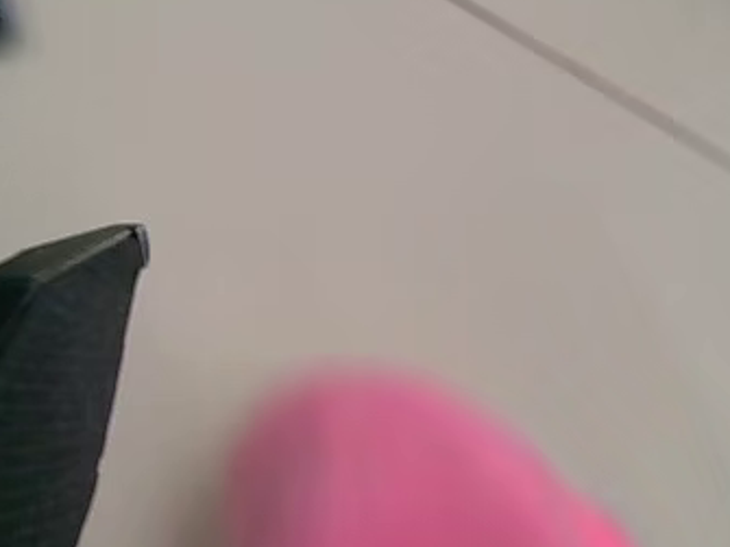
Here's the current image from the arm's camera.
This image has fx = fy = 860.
true distance the surface at (94,319) to the surface at (31,515): 21 mm
the surface at (94,319) z-depth: 89 mm
more distant of the surface at (14,423) / the surface at (572,96): the surface at (572,96)
distance camera to the surface at (635,116): 327 mm
the surface at (31,515) observed depth: 74 mm
